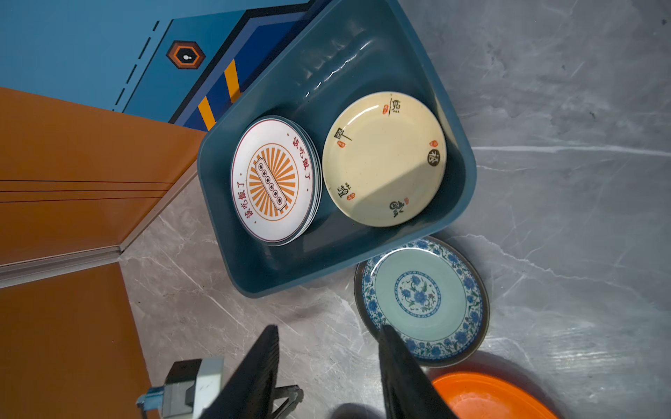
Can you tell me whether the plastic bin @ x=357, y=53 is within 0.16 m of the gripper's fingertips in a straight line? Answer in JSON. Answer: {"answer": false}
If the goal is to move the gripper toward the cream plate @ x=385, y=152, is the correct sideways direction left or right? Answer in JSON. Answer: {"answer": "right"}
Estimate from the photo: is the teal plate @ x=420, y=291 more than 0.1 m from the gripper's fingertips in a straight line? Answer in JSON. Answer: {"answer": true}
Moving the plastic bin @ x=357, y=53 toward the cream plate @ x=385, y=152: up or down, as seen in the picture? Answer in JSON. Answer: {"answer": "down"}
